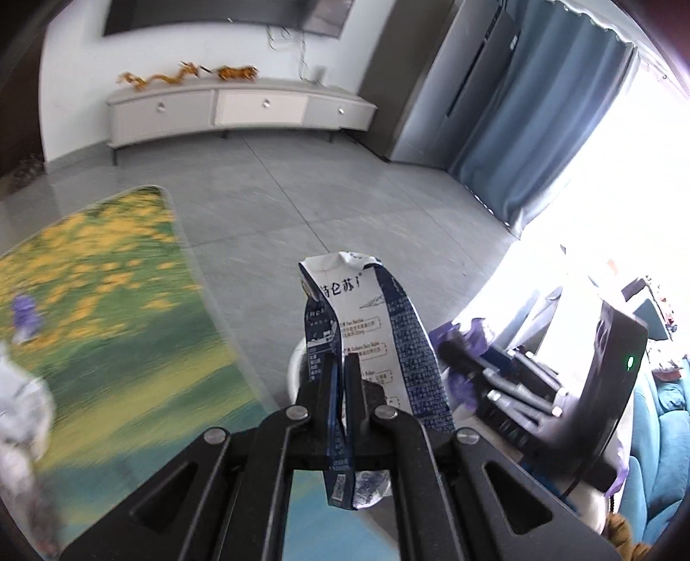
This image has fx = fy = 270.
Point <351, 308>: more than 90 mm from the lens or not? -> Yes.
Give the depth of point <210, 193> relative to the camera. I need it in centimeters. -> 101.6 cm.
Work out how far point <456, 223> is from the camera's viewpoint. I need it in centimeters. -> Maybe 157.1 cm.
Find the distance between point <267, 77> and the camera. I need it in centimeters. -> About 130.6 cm.
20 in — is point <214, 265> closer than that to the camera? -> No.
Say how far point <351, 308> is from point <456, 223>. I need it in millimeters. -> About 1675 mm, straight-line.
